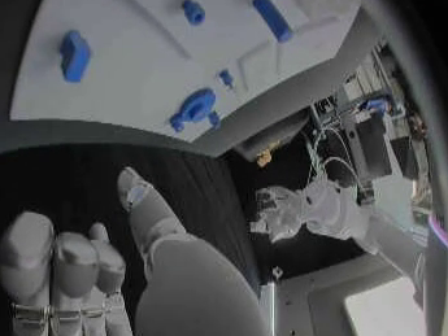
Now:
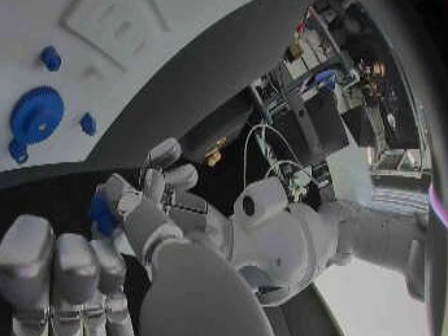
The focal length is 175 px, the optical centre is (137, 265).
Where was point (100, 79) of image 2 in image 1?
[232, 94]
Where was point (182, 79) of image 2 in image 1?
[268, 99]
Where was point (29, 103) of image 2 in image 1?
[203, 97]
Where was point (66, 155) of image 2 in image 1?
[187, 135]
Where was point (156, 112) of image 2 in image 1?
[244, 117]
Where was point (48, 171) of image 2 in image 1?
[169, 143]
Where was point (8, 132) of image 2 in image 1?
[177, 108]
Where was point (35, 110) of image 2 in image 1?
[203, 103]
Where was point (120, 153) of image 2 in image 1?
[209, 142]
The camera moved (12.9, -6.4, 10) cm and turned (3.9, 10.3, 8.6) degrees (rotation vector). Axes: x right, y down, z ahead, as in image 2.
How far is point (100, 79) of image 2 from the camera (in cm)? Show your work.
Match in image 1: (232, 94)
Lens distortion: too large to triangulate
Depth: about 16.0 cm
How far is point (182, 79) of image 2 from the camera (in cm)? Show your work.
Match in image 1: (268, 99)
Lens distortion: too large to triangulate
Depth: about 25.6 cm
